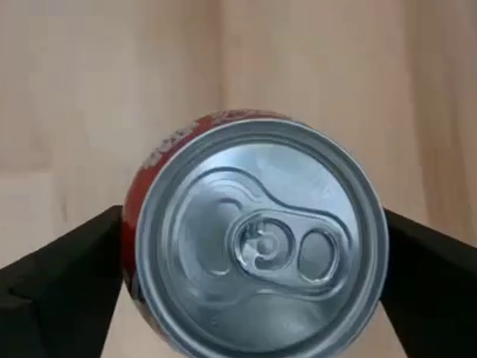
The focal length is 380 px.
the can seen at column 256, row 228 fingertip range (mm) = 29
